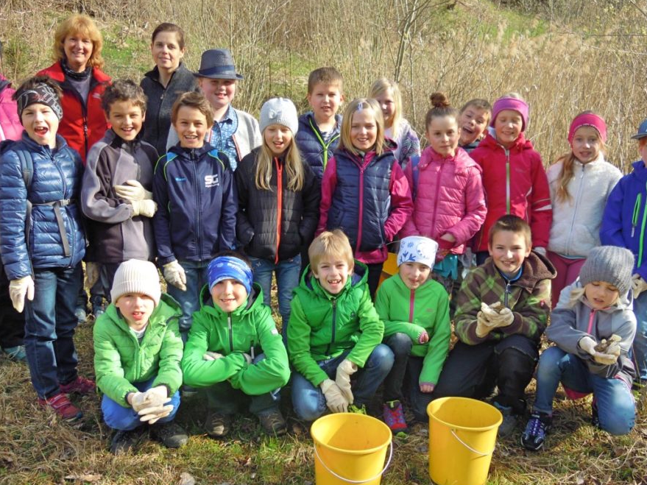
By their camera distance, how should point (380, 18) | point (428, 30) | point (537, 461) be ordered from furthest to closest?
1. point (428, 30)
2. point (380, 18)
3. point (537, 461)

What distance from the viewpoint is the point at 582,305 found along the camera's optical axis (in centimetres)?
341

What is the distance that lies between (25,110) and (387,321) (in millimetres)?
2482

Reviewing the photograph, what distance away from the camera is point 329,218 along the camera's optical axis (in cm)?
399

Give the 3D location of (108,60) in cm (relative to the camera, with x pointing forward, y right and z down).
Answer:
(1183, -444, -375)

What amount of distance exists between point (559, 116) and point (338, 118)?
340 centimetres

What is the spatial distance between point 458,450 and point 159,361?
5.57 feet

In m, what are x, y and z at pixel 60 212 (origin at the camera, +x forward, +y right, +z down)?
(3.35, -1.55, -0.18)

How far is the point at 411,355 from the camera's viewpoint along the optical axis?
12.1ft

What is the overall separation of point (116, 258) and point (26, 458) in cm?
123

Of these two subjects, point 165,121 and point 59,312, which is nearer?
point 59,312

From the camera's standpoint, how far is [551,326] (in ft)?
11.3

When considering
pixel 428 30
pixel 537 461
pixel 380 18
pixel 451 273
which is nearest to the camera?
pixel 537 461

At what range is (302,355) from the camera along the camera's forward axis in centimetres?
345

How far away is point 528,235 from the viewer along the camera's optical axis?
349 cm

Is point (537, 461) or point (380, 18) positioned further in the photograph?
point (380, 18)

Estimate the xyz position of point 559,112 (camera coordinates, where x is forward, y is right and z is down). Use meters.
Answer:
(6.60, 2.69, -1.49)

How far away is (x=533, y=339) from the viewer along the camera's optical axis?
3.51m

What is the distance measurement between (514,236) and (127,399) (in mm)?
2391

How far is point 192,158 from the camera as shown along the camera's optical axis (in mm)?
3681

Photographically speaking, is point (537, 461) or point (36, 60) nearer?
point (537, 461)

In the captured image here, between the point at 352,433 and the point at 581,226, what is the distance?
7.55 feet

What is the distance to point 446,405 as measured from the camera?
10.2 feet
